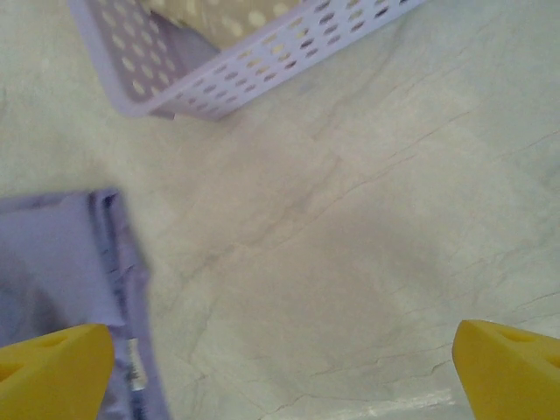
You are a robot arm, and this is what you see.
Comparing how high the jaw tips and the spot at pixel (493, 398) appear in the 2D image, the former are higher.
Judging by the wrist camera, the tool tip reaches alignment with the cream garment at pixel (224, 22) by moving up.
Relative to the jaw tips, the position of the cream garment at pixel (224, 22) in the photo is higher.
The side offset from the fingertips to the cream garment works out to 3.6 cm to the left.
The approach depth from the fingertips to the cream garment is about 18.8 cm.
